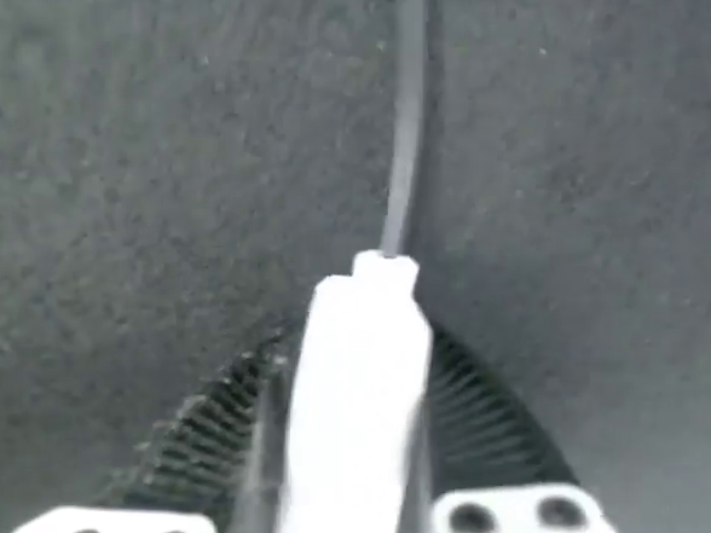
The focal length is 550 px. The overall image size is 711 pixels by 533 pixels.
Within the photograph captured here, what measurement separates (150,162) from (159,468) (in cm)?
5.2

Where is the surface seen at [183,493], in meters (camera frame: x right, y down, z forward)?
(-0.026, 0.034, 0.084)

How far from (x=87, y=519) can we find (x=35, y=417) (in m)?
0.054

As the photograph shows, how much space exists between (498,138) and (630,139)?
0.085 feet

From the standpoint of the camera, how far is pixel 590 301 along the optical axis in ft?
0.389

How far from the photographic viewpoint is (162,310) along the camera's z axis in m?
0.110

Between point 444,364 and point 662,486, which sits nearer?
point 444,364

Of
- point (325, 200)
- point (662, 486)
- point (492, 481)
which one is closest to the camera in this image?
point (492, 481)

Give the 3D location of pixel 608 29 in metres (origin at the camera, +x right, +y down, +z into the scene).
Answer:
(0.044, -0.041, 0.094)

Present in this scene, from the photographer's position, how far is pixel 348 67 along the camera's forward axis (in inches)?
3.83

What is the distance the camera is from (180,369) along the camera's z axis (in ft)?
0.382

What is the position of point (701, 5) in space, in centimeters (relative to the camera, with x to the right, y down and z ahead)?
(6.0, -4.6, 9.5)

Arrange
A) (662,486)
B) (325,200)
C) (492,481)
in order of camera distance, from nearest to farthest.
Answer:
1. (492,481)
2. (325,200)
3. (662,486)

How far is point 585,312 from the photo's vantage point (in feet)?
0.393

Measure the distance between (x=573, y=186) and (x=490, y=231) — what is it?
18 millimetres

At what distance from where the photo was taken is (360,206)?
0.356 feet

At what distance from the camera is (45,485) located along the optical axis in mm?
126

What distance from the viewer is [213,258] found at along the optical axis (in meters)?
0.106

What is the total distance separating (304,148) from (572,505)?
2.83 inches

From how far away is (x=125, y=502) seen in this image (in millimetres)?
81

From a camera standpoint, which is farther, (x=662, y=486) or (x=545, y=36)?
(x=662, y=486)

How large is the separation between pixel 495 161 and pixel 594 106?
0.065ft

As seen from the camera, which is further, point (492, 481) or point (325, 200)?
point (325, 200)
